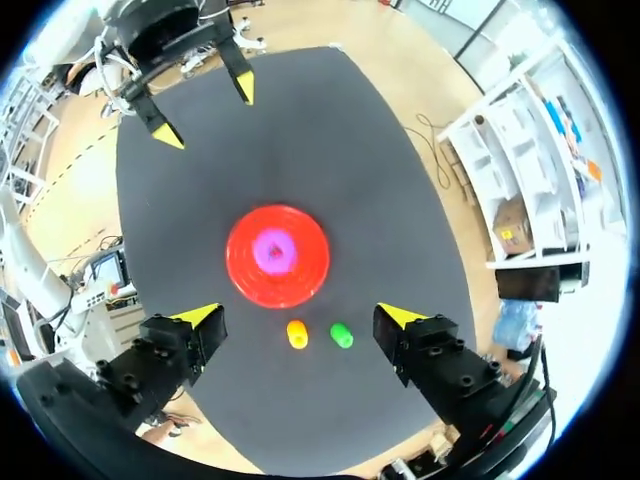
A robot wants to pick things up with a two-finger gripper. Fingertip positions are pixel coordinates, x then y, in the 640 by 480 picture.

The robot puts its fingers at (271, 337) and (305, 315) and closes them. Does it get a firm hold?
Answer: No

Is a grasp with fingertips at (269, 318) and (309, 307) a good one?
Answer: No

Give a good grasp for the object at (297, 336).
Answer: [[282, 335], [311, 328]]

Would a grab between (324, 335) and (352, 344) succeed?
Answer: Yes

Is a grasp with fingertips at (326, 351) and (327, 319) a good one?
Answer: No

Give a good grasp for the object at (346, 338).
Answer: [[340, 348], [343, 321]]

